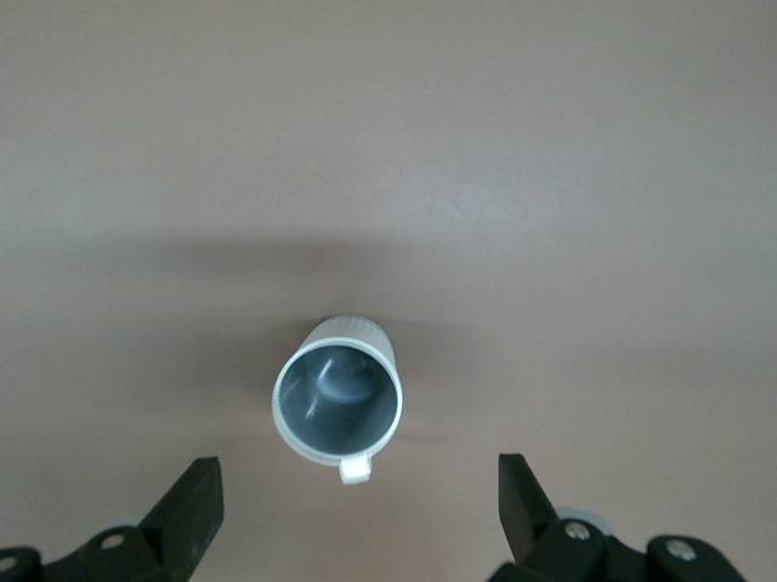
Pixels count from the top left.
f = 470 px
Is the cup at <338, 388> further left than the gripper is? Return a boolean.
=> True
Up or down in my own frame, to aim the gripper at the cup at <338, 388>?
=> The gripper should go down.
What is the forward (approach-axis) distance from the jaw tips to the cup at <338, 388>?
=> 21.7 cm ahead.
